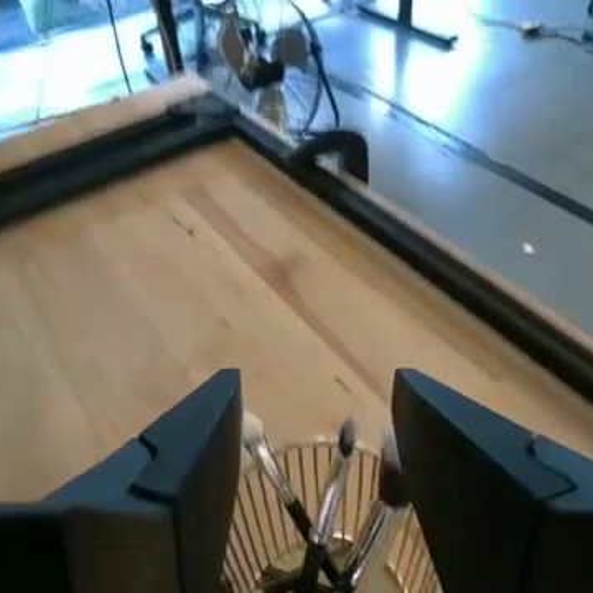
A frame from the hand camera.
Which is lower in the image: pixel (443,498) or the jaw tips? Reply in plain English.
In the image, pixel (443,498) appears lower than the jaw tips.
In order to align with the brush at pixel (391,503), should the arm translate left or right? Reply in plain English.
Aligning the TCP with the brush at pixel (391,503) requires a shift to the right.
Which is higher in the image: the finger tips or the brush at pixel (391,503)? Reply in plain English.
The finger tips are higher in the image.
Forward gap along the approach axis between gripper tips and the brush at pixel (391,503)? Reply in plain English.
Counting only the direction the gripper points, the brush at pixel (391,503) is ahead of the jaw tips by 4.8 cm.
